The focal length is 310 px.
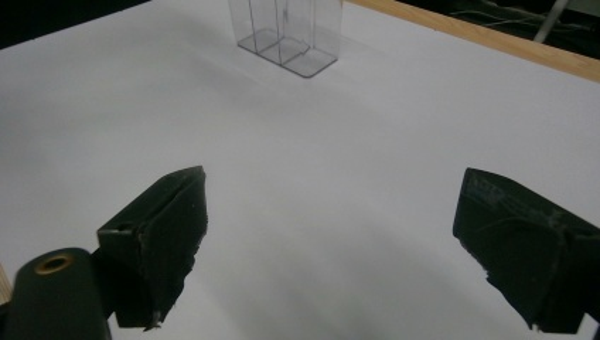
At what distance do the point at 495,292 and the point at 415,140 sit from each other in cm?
13.6

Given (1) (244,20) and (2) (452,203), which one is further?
(1) (244,20)

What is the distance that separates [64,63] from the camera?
1.252 ft

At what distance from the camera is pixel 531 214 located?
6.5 centimetres

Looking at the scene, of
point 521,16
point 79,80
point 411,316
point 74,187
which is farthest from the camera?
point 521,16

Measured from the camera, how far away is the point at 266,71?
35.7cm

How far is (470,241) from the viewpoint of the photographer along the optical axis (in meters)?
0.082

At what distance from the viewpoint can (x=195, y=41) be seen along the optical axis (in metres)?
0.407

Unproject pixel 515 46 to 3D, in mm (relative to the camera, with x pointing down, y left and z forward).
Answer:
(-169, -296, 417)

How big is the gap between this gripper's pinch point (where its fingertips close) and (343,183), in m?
0.140

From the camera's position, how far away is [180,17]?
17.89 inches

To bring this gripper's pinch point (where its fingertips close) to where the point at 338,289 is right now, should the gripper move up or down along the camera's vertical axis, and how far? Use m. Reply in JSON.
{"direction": "down", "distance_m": 0.070}

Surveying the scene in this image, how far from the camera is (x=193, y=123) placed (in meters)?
0.301

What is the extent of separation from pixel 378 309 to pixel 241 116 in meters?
0.210

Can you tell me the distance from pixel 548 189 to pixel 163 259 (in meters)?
0.285

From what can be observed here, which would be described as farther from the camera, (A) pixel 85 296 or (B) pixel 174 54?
(B) pixel 174 54

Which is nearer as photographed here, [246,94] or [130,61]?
[246,94]

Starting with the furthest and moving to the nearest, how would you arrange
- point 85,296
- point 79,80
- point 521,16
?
point 521,16, point 79,80, point 85,296

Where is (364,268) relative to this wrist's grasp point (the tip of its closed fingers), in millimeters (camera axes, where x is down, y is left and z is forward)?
(59, -34, 92)

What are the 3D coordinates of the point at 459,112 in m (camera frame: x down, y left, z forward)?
(-0.056, -0.158, 0.302)

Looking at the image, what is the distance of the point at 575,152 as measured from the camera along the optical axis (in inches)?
10.40

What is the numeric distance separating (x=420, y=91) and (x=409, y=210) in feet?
0.504

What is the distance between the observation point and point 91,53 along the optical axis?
0.396 m

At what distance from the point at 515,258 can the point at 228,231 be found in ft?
0.614

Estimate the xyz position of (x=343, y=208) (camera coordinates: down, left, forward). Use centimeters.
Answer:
(3.0, -3.3, 23.4)

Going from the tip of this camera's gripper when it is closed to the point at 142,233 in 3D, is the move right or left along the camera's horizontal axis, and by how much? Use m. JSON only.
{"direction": "left", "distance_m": 0.039}

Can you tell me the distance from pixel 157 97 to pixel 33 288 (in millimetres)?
315
